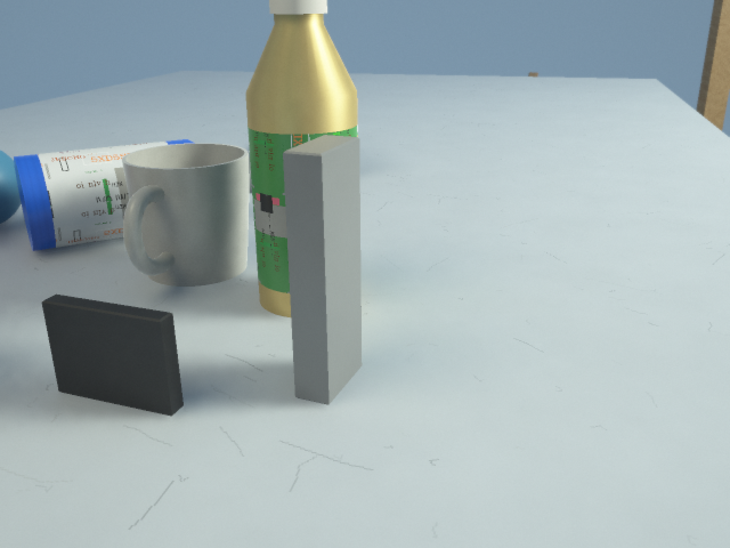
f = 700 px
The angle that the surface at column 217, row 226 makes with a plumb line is 5 deg.
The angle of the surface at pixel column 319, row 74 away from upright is 27 deg.
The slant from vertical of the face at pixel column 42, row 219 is 7 deg.
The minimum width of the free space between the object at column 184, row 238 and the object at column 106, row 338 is 81 mm.
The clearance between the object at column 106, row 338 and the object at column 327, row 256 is 50 mm.
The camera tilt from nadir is 68 deg.
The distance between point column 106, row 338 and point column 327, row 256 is 103 mm.
